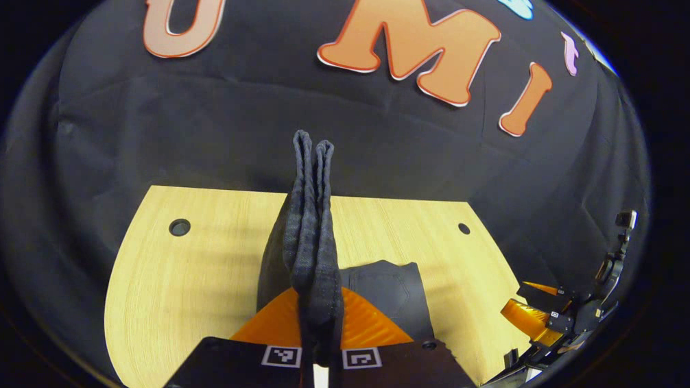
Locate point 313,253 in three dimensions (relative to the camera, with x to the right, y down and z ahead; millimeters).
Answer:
(-20, 45, 138)

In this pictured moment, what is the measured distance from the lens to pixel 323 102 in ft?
1.28

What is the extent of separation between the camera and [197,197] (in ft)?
1.65

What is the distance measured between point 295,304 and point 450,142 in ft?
1.67

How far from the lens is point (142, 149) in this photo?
1.284 feet

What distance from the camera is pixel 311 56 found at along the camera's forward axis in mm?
314

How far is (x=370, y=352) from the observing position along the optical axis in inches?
2.65

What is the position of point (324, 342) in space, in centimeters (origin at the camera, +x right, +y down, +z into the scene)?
(-0.7, 8.0, 8.2)

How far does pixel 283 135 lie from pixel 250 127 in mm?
77

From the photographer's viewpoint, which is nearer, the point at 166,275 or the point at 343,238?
the point at 166,275

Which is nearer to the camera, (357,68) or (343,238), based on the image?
(357,68)

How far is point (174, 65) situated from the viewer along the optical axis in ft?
0.86

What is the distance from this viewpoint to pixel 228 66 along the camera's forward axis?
0.31m

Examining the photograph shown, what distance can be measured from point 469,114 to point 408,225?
36.7cm

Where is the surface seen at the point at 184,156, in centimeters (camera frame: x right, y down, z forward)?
(-41.6, -11.4, 45.3)

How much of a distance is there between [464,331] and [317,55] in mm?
708

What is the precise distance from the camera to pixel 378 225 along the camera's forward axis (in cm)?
57.2

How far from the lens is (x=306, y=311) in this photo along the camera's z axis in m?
0.10

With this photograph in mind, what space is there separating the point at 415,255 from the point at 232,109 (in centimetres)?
57.7

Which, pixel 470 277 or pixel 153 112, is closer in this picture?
pixel 153 112

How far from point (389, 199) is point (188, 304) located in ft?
1.99
